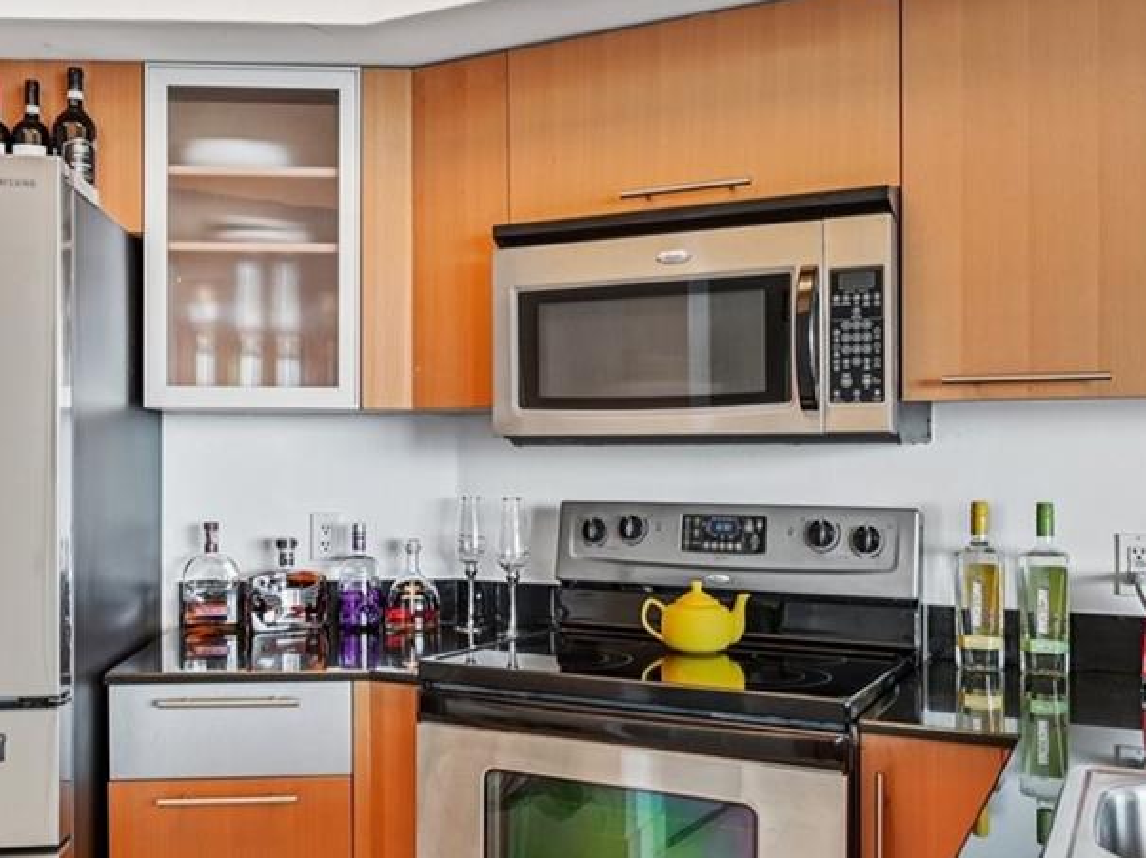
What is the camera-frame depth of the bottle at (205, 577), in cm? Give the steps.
Edges: (209, 521), (209, 647)
True span across the line of sight ≈ 29.5 cm
Span in the image = 647 - 521 = 126 px
Focal length ≈ 1180 px
Depth = focal length × true span / span in the image = 1180 × 29.5 / 126 = 276.3 cm
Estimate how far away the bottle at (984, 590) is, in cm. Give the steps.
Edges: (980, 500), (983, 674)
True span across the line of sight ≈ 32.2 cm
Span in the image = √((983 - 980)² + (674 - 500)²) = 174 px
Depth = focal length × true span / span in the image = 1180 × 32.2 / 174 = 218.4 cm
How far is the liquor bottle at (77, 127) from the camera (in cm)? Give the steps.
Edges: (77, 65), (77, 178)
True span across the line of sight ≈ 21.7 cm
Span in the image = 178 - 65 = 113 px
Depth = focal length × true span / span in the image = 1180 × 21.7 / 113 = 226.6 cm
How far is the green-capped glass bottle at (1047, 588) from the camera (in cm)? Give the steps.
Edges: (1044, 501), (1043, 674)
True span across the line of sight ≈ 31.2 cm
Span in the image = √((1044 - 1043)² + (674 - 501)²) = 173 px
Depth = focal length × true span / span in the image = 1180 × 31.2 / 173 = 212.8 cm
